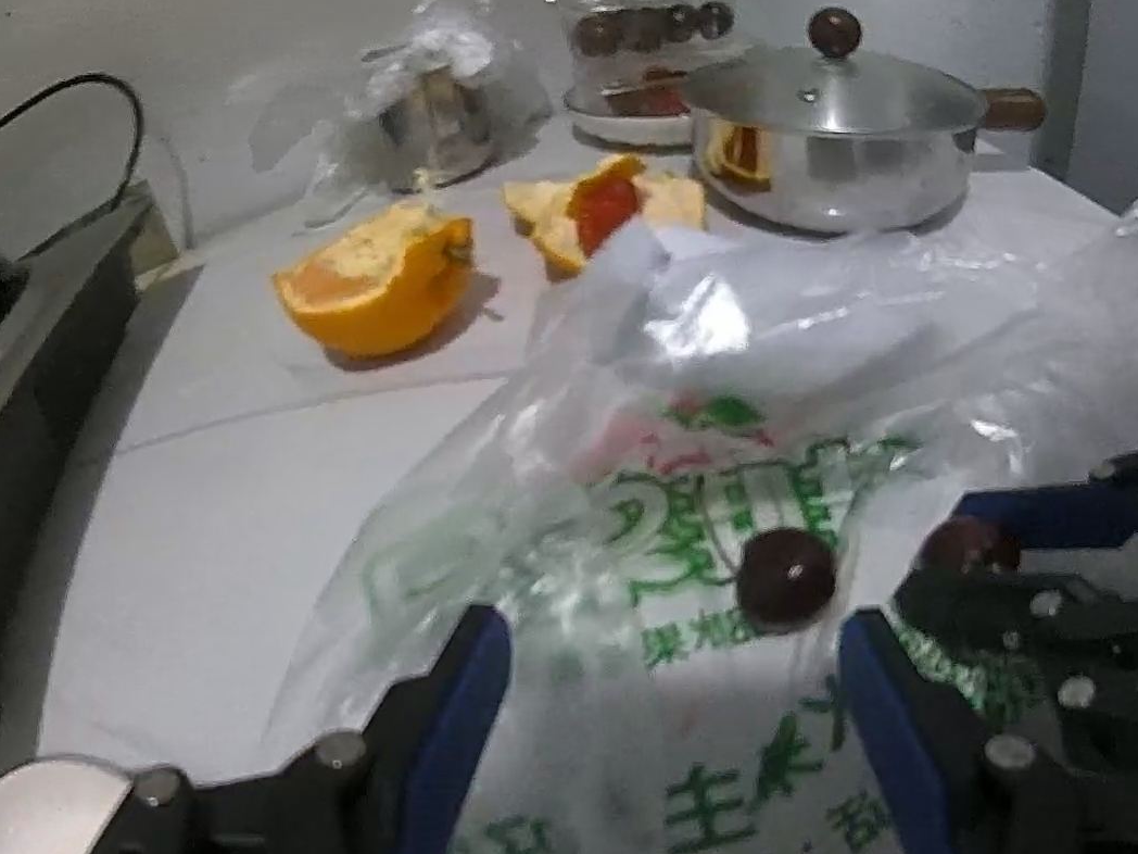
> After turning this image 90 degrees to the left, is the dark cherry near (784, 584) in the top or bottom half?
[a] bottom
[b] top
b
> Which way should the small steel pot near (833, 137) slide to reach the nearer side edge of the photo, left or right?
[a] left
[b] right
b
> Hooking the dark cherry near (784, 584) and towing it leftward across the picture would take it which way, away from the centre or toward the centre?
[a] away from the centre
[b] toward the centre
b
